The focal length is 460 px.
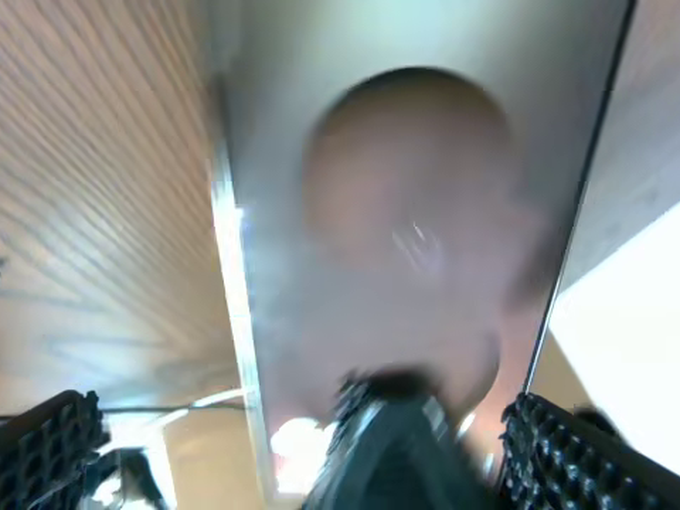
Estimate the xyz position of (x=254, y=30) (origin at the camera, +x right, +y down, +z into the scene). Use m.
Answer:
(-0.025, -0.066, 0.134)

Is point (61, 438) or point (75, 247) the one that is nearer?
point (61, 438)

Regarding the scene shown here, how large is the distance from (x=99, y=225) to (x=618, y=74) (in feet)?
0.83

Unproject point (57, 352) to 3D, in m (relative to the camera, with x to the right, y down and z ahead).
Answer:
(-0.190, 0.065, 0.294)

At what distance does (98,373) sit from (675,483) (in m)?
0.39

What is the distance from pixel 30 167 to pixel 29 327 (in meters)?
0.14

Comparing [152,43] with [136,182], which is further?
[136,182]

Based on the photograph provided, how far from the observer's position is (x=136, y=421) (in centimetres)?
53.4

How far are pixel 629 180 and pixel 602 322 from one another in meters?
0.46

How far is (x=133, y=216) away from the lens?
19.2 centimetres

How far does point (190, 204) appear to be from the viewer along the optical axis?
201 mm

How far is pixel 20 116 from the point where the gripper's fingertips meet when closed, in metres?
0.12

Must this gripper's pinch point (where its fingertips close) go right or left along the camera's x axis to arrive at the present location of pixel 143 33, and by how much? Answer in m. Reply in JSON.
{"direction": "left", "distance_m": 0.045}

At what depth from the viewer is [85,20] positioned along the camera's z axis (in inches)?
4.41

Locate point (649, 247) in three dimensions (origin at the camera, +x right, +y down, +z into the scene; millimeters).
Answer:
(393, -10, 612)

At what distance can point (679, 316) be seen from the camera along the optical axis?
609 mm

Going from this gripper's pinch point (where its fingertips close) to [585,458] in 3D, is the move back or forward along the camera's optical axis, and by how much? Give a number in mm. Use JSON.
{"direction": "back", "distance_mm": 21}

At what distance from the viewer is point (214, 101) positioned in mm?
152

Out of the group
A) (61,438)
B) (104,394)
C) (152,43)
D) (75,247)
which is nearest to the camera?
(61,438)

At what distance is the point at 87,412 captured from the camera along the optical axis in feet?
0.30

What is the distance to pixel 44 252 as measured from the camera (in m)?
0.19

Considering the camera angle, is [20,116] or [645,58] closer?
[20,116]

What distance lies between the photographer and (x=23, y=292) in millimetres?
214

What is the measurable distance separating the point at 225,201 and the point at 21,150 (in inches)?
3.36

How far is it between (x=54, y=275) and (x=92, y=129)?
103 millimetres

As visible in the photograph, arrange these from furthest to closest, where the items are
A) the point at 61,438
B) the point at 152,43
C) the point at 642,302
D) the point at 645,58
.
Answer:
1. the point at 642,302
2. the point at 645,58
3. the point at 152,43
4. the point at 61,438

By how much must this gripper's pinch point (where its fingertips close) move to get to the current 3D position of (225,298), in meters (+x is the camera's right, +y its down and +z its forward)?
(-0.071, -0.004, 0.218)
